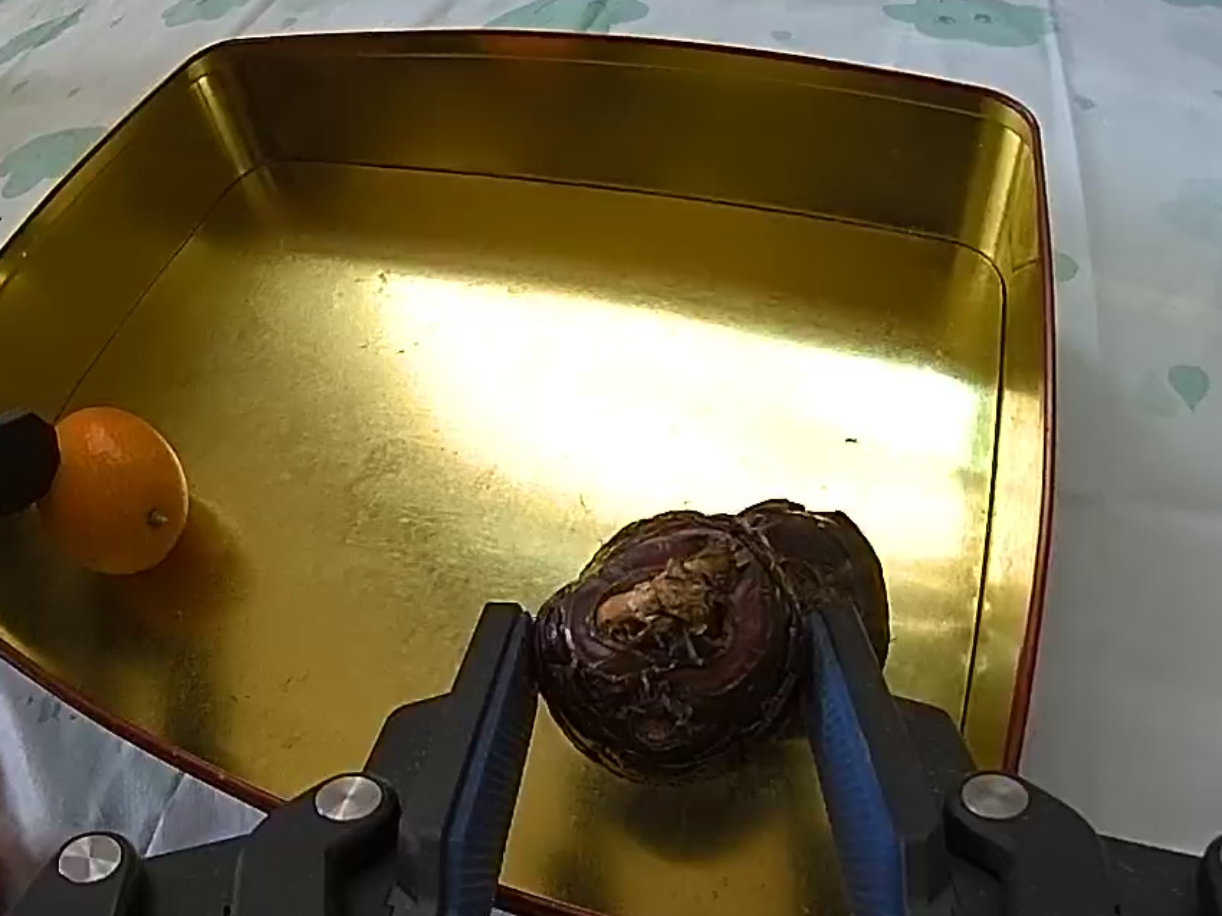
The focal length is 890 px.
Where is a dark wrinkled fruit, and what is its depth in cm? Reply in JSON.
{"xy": [674, 650], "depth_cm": 10.7}
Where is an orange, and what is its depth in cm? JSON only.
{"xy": [115, 508], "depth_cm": 15.6}
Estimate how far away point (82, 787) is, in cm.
14.4
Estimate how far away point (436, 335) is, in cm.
21.4
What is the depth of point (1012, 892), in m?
0.063
